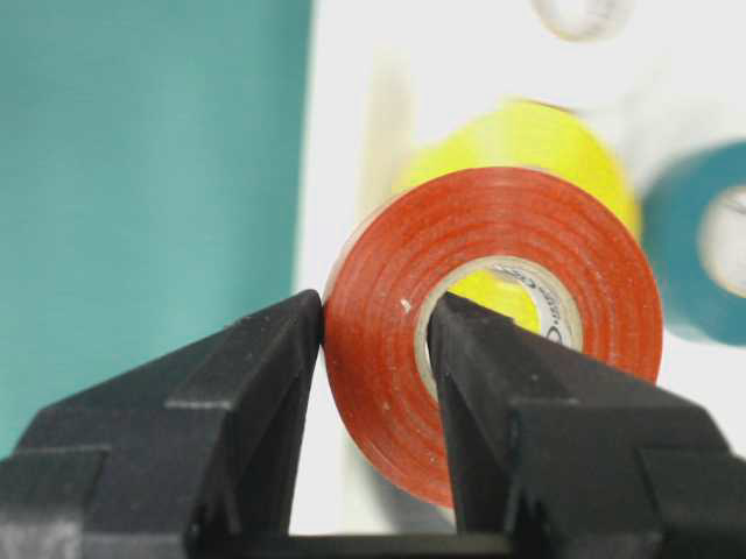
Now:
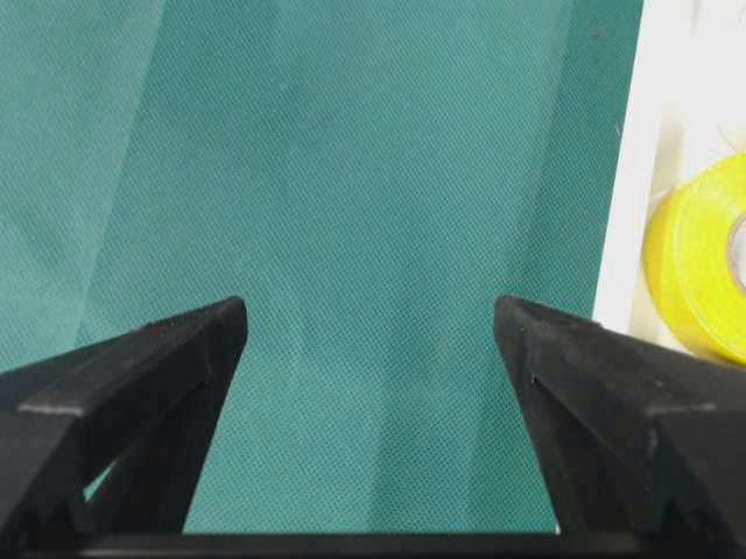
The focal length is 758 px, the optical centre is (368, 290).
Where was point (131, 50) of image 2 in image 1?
out of view
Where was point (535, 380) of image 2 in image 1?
on the gripper
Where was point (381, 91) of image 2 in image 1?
[41, 122]
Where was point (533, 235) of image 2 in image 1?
[257, 249]
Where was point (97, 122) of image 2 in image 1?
out of view
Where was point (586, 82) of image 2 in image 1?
[287, 53]
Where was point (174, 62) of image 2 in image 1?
out of view
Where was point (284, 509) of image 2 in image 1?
out of view
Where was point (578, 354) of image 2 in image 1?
on the gripper
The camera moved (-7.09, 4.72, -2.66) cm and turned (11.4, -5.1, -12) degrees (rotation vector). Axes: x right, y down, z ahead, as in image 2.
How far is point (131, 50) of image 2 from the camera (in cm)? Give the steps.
In image 1: out of view, so can't triangulate
Depth ≈ 24.5 cm
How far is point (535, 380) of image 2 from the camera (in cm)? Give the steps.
In image 1: it moves with the camera, so can't triangulate
Depth ≈ 13.2 cm
